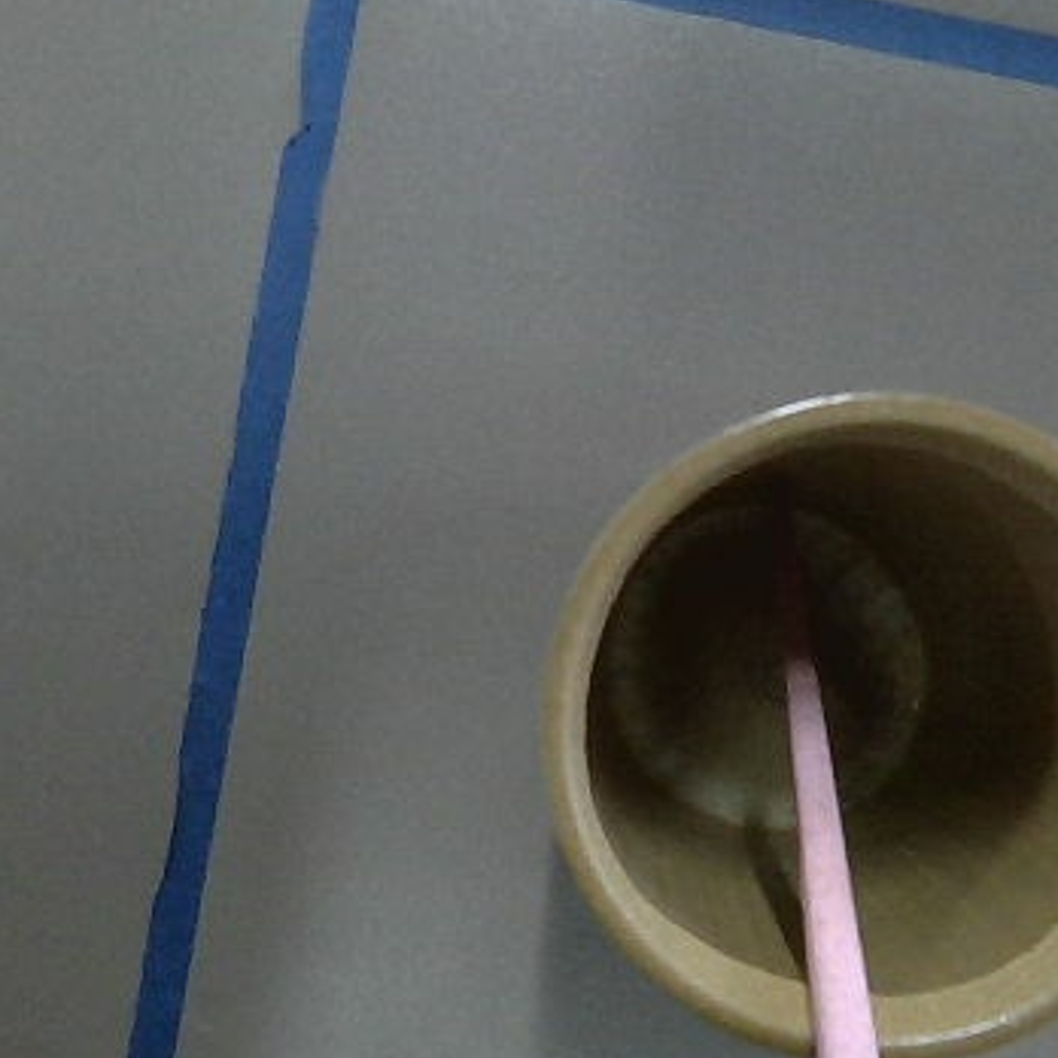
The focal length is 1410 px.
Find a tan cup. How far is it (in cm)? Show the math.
Location: (563, 746)
Endpoints: (883, 396), (883, 1053)
Size in pixels = 1053 - 396 = 657 px
True size ~ 8.1 cm
Distance = focal length * true size / size in pixels = 1410 * 8.1 / 657 = 17.4 cm
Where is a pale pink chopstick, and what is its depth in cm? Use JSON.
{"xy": [825, 837], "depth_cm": 19.5}
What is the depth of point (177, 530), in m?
0.293
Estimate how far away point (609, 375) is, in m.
0.293
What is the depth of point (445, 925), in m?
0.301
